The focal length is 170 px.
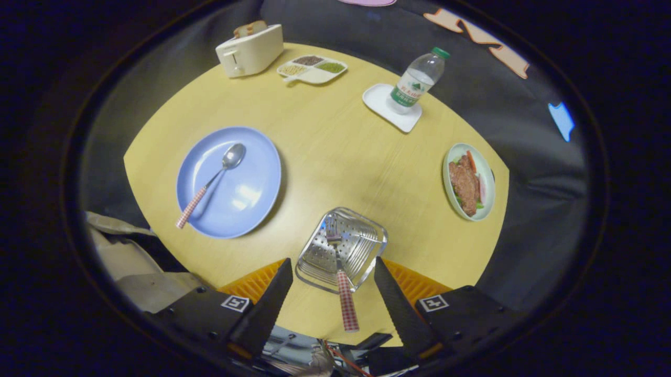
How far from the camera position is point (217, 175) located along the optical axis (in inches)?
9.33

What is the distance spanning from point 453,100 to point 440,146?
0.271 meters

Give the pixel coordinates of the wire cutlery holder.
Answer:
(342, 248)

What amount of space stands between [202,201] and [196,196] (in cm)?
3.2

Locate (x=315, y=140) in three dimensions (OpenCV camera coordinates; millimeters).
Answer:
(-42, -116, 300)

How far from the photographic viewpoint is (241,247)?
24.9cm

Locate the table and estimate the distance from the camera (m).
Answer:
(335, 152), 0.302 m

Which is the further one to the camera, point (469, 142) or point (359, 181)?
point (469, 142)

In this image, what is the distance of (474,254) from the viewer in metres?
0.304

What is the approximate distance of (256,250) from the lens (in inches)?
9.92

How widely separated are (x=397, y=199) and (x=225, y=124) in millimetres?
397

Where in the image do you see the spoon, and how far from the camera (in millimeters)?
[234, 156], 260 millimeters

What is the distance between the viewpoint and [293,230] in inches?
10.51

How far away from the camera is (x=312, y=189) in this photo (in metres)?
0.285

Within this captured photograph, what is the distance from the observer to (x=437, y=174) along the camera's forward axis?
0.324 metres

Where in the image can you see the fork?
[339,272]

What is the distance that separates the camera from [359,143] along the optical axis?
31.1 cm

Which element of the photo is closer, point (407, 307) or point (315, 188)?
point (407, 307)

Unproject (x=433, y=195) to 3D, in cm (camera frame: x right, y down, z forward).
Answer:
(19.6, -0.1, 31.4)

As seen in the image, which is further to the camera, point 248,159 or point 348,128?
point 348,128

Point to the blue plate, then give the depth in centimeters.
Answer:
[246,193], 26.0 centimeters

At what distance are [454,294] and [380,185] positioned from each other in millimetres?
253
